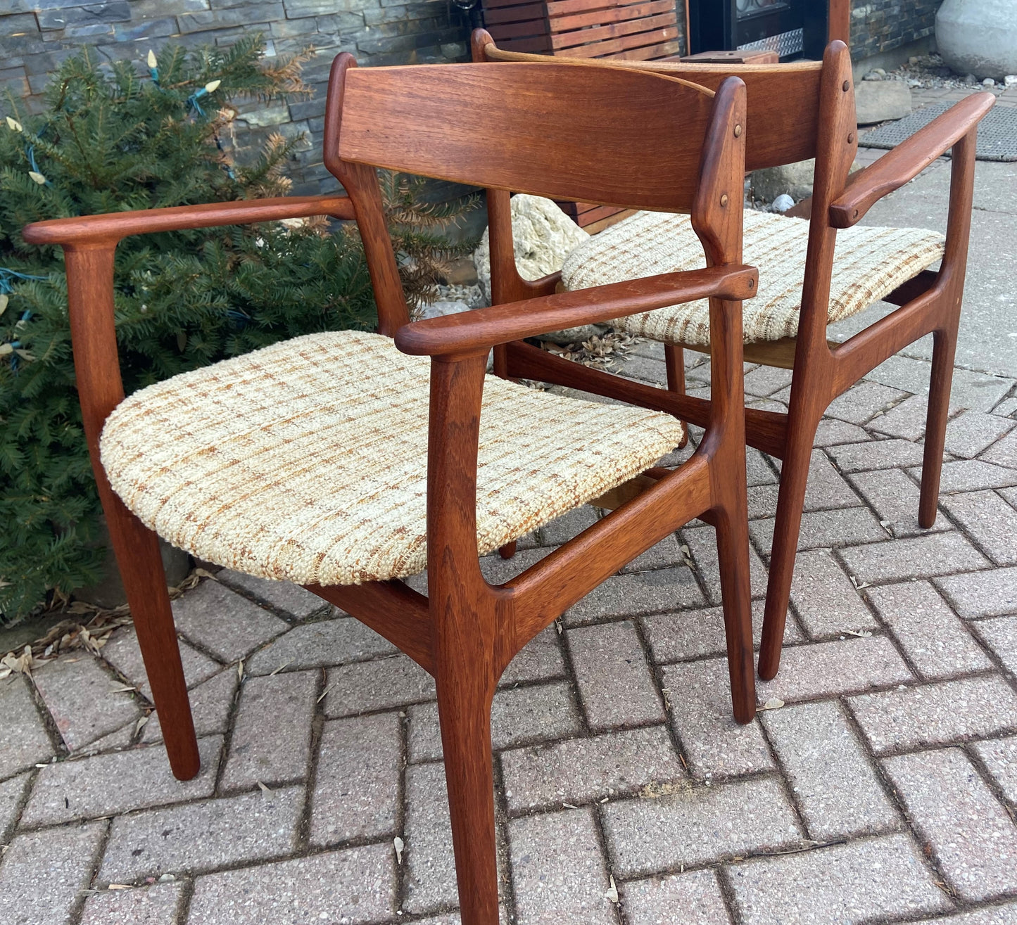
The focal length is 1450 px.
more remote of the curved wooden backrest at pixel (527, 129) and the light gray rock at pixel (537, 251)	the light gray rock
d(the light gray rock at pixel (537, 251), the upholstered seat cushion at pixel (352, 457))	1.5 m
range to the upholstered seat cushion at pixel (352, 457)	1.4 m
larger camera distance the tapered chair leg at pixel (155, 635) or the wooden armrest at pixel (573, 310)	the tapered chair leg
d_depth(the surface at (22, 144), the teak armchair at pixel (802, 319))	0.4 m
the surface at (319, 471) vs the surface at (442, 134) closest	the surface at (319, 471)
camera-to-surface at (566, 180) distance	1.5 m
